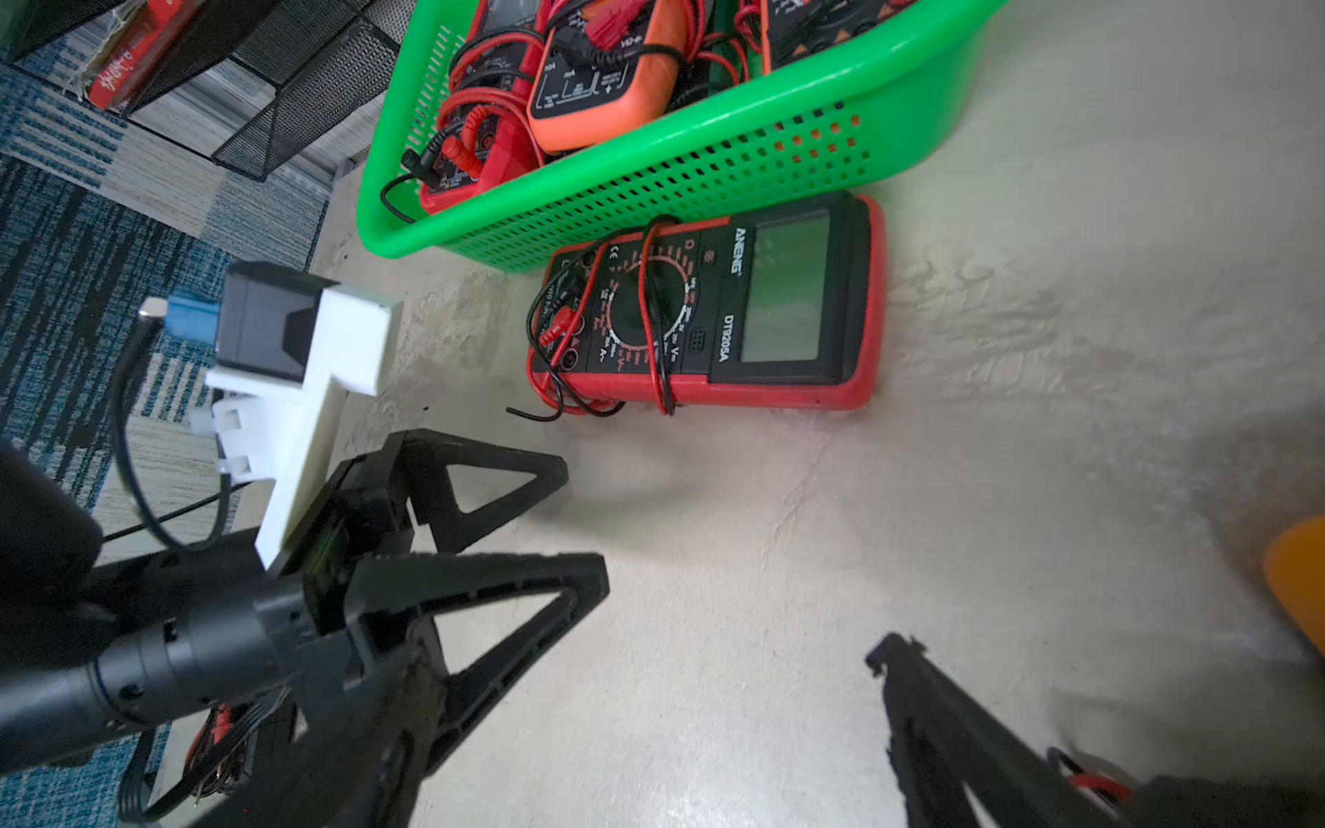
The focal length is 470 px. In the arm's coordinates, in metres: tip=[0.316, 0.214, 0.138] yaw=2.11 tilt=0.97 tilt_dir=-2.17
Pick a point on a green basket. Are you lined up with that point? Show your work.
Green basket: at (849, 116)
Going straight down, the gripper lands at: (811, 645)
Error right in the image ~ 0.052 m
Error up in the image ~ 0.172 m
Image right, in the arm's axes = (cos(yaw), sin(yaw)) = (cos(2.11), sin(2.11)) = (-0.513, 0.858)
Image up, in the arm's axes = (-sin(yaw), cos(yaw)) = (-0.858, -0.513)
Move = error right * image right + error up * image up = 0.052 * (-0.513, 0.858) + 0.172 * (-0.858, -0.513) = (-0.174, -0.044) m
Target = tip + move = (0.316, 0.214) + (-0.174, -0.044) = (0.142, 0.170) m
Length of the move = sqrt((-0.174)**2 + (-0.044)**2) = 0.179 m
Lined up (within 0.02 m)? 0.179 >= 0.02, so no
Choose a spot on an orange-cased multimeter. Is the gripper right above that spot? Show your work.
Orange-cased multimeter: at (600, 90)
Going straight down, the gripper lands at: (811, 645)
Error right in the image ~ -0.049 m
Error up in the image ~ 0.226 m
Image right, in the arm's axes = (cos(yaw), sin(yaw)) = (cos(2.11), sin(2.11)) = (-0.513, 0.858)
Image up, in the arm's axes = (-sin(yaw), cos(yaw)) = (-0.858, -0.513)
Move = error right * image right + error up * image up = -0.049 * (-0.513, 0.858) + 0.226 * (-0.858, -0.513) = (-0.169, -0.158) m
Target = tip + move = (0.316, 0.214) + (-0.169, -0.158) = (0.147, 0.056) m
Length of the move = sqrt((-0.169)**2 + (-0.158)**2) = 0.231 m
Lined up (within 0.02 m)? 0.231 >= 0.02, so no
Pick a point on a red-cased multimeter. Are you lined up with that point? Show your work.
Red-cased multimeter: at (766, 280)
Going straight down, the gripper lands at: (811, 645)
Error right in the image ~ 0.007 m, ignoring height (the point only appears left of the landing spot because of the viewpoint)
Error up in the image ~ 0.139 m
Image right, in the arm's axes = (cos(yaw), sin(yaw)) = (cos(2.11), sin(2.11)) = (-0.513, 0.858)
Image up, in the arm's axes = (-sin(yaw), cos(yaw)) = (-0.858, -0.513)
Move = error right * image right + error up * image up = 0.007 * (-0.513, 0.858) + 0.139 * (-0.858, -0.513) = (-0.123, -0.065) m
Target = tip + move = (0.316, 0.214) + (-0.123, -0.065) = (0.193, 0.149) m
Length of the move = sqrt((-0.123)**2 + (-0.065)**2) = 0.139 m
Lined up (within 0.02 m)? 0.139 >= 0.02, so no
